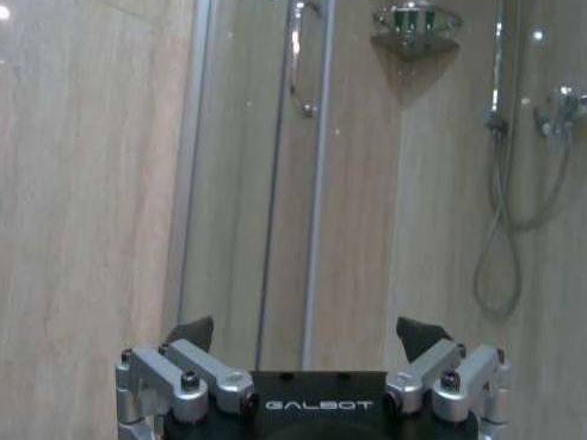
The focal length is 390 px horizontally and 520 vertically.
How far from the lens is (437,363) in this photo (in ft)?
0.473

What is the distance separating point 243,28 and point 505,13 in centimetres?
79.6

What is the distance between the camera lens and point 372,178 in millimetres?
1369

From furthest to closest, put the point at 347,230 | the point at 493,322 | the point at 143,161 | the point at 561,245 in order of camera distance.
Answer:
the point at 347,230 > the point at 493,322 > the point at 561,245 > the point at 143,161

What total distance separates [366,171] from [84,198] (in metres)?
0.887

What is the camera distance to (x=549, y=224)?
1.049 meters

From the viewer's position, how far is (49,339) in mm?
796

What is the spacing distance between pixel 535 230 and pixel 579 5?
46.8 centimetres

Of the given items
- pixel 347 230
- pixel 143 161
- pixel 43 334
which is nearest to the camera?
pixel 43 334

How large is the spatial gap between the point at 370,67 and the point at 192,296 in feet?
2.798

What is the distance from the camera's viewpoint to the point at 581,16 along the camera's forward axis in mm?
1030

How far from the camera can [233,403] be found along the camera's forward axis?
0.126 metres

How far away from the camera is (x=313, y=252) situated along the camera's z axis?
0.617 metres

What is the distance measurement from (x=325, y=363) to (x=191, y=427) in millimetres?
1186

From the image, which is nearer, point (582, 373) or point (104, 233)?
point (104, 233)

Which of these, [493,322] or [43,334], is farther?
[493,322]

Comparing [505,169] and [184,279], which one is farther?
[505,169]

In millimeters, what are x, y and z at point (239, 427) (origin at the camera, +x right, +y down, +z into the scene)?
(-17, 49, 123)

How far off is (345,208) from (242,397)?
46.93 inches

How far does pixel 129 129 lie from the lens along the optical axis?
0.870m

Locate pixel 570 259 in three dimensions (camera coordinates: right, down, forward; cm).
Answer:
(71.1, 7.5, 100.7)

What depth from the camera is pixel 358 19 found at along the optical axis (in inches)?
51.47

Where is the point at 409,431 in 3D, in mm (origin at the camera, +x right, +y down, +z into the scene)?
(36, 49, 123)
